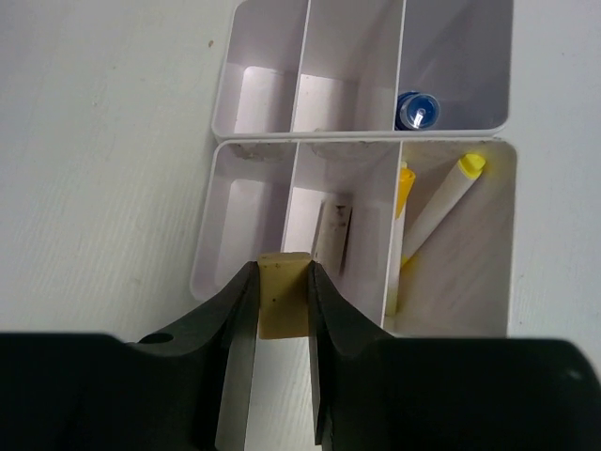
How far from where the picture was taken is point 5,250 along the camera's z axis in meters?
0.27

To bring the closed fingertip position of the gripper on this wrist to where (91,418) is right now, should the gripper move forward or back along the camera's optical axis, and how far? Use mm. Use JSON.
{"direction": "back", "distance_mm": 114}

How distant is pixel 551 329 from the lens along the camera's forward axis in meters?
0.29

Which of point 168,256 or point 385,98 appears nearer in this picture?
point 385,98

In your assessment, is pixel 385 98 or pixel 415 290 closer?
pixel 385 98

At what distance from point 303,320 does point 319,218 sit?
148 mm

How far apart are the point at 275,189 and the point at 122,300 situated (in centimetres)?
14.0

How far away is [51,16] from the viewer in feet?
0.97

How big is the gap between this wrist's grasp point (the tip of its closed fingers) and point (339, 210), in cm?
14.1

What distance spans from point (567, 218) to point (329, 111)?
219mm

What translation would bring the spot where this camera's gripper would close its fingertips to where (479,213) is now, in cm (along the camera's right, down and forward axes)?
(9.6, -2.5, 3.4)

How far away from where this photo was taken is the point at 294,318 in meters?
0.14

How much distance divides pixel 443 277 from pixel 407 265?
53 mm

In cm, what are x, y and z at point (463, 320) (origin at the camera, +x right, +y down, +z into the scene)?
(7.9, 4.4, 17.8)

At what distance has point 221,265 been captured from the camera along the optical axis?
27.6 cm

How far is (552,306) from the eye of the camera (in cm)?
29.4

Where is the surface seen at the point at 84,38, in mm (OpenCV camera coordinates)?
(-175, -155, 294)

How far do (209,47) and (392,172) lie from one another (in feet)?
0.68

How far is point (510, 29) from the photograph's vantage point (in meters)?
0.17

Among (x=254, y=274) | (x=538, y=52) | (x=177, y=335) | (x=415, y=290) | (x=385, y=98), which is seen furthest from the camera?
(x=538, y=52)

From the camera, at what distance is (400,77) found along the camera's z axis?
28.2cm

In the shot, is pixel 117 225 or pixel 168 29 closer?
pixel 117 225

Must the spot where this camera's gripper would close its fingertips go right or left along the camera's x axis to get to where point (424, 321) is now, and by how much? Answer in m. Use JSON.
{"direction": "right", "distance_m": 0.076}

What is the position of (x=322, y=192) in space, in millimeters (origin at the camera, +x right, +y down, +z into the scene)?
(17, -30, 287)

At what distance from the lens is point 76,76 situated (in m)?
0.29

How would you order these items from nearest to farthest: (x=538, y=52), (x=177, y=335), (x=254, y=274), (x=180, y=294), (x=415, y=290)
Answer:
(x=177, y=335) → (x=254, y=274) → (x=415, y=290) → (x=180, y=294) → (x=538, y=52)

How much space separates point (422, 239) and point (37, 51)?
32.8 centimetres
